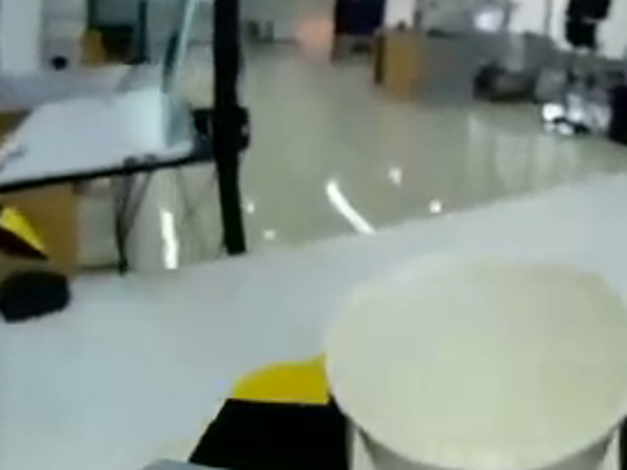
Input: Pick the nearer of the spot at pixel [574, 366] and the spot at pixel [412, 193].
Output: The spot at pixel [574, 366].
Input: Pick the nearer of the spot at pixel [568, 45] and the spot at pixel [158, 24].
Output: The spot at pixel [568, 45].
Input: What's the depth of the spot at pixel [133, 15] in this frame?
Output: 5.28 m.
